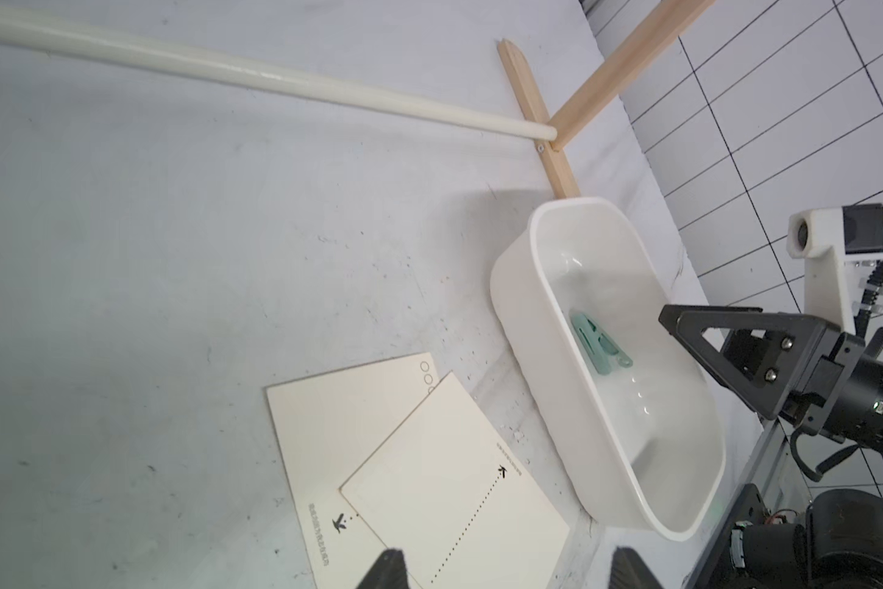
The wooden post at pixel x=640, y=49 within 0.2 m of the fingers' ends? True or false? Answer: false
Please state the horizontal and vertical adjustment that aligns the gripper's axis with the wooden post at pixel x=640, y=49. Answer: right 0.121 m and up 0.132 m
